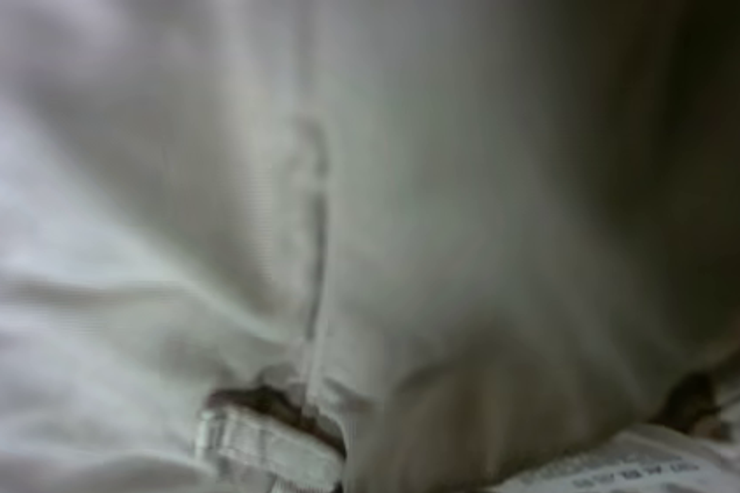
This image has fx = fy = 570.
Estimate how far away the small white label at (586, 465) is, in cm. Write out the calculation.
Real span ≈ 4.3 cm
Edge pixels: (512, 478), (703, 445)
Span in the image = √((703 - 512)² + (478 - 445)²) = 194 px
Depth = focal length · real span / span in the image = 570 · 4.3 / 194 = 12.6 cm
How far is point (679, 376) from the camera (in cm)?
11.7
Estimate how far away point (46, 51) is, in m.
0.14
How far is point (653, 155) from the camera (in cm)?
9.7
